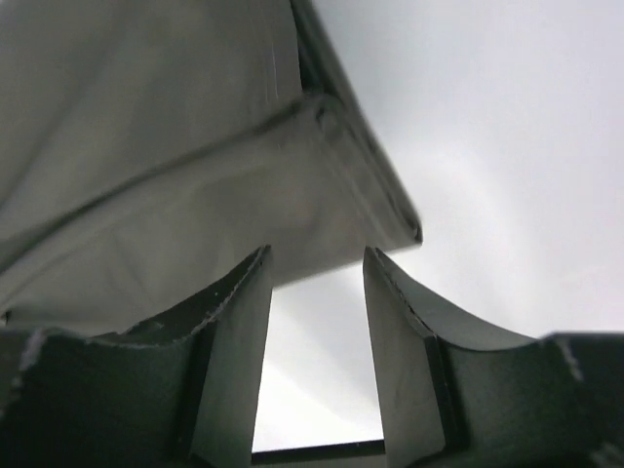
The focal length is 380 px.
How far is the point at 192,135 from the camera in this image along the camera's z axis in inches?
8.32

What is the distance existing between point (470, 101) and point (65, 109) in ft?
0.728

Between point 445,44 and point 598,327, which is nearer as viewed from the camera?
point 445,44

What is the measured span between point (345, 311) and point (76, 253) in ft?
0.668

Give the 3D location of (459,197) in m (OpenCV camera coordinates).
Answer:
(0.086, -0.016, 0.218)

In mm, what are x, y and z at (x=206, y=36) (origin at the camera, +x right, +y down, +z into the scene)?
(-50, -91, 183)

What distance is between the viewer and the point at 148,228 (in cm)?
25.6

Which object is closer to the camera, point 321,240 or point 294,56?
point 294,56

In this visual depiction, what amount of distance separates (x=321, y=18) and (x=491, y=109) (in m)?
0.095

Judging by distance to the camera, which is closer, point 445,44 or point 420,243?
point 445,44

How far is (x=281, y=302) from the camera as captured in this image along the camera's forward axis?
0.282 meters

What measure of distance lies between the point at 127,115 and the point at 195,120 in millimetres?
40

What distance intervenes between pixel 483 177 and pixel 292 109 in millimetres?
111

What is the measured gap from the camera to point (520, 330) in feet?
0.870

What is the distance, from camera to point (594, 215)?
8.41 inches

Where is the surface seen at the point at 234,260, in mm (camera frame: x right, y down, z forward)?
(-52, 24, 259)

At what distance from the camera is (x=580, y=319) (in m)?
0.254

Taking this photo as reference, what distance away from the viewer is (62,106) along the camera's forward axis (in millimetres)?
217

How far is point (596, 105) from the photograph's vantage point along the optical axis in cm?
18.3

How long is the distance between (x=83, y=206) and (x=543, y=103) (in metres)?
0.281

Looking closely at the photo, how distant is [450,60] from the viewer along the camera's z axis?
18.2cm
